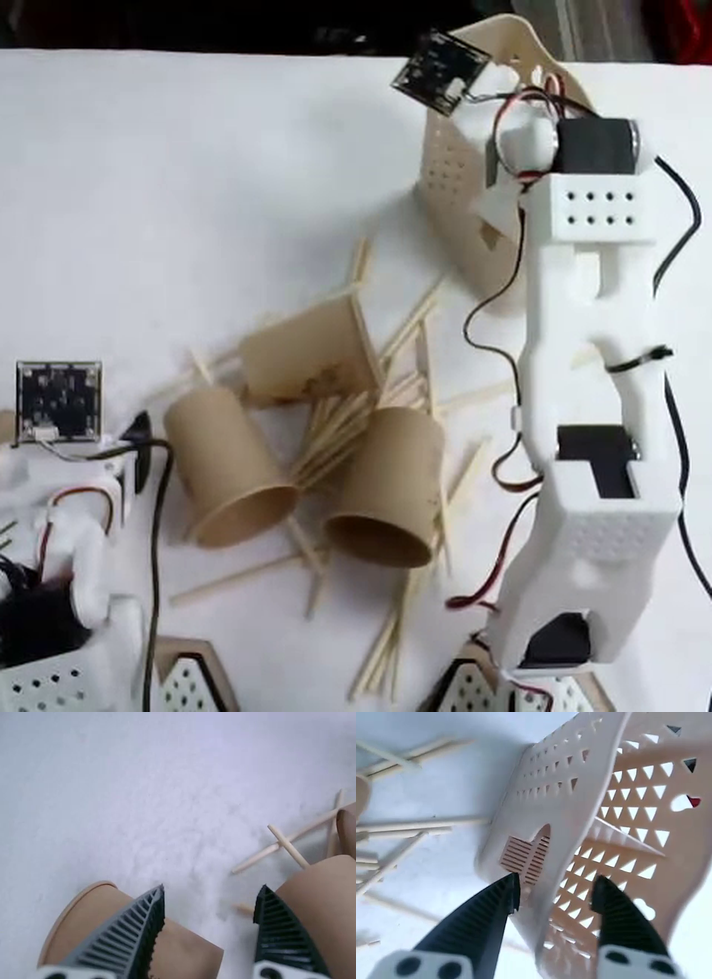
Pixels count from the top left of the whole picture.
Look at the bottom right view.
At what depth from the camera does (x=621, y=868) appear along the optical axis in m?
0.20

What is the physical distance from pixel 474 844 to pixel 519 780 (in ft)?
0.24

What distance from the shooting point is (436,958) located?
0.240 feet

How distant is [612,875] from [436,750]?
7.24 inches

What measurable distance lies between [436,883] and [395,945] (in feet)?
0.21

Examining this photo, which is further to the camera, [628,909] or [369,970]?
[369,970]

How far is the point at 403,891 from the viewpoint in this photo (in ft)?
0.74

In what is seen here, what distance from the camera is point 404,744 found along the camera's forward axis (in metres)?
0.21

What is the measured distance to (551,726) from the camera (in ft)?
0.83

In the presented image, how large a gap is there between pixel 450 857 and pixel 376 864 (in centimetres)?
6.0

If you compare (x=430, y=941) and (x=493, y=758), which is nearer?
(x=430, y=941)

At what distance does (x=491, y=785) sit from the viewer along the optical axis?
241 mm

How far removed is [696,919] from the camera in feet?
1.25

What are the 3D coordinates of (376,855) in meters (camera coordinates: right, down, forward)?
(-0.129, 0.010, 0.212)

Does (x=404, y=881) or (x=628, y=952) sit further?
(x=404, y=881)

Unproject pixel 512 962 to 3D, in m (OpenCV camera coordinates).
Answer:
(-0.019, 0.131, 0.275)

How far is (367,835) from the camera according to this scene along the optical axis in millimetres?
209

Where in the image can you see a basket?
[579,822]
